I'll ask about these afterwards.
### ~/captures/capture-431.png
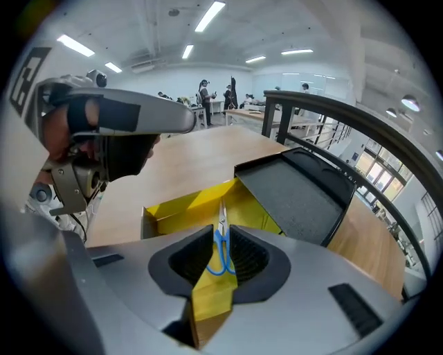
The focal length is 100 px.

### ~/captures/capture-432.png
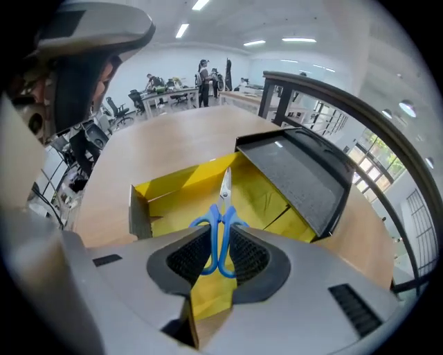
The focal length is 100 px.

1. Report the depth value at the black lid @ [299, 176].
0.148m
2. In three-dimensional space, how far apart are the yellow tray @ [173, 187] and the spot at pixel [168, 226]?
0.070m
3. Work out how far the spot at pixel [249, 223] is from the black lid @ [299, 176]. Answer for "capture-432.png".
0.111m
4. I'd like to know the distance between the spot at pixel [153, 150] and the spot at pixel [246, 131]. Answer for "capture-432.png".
0.333m
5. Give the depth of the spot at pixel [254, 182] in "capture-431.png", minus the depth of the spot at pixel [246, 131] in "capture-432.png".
-0.182m
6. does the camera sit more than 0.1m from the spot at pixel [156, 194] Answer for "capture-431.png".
yes
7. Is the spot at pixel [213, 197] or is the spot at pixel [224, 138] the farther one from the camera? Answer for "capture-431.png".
the spot at pixel [224, 138]
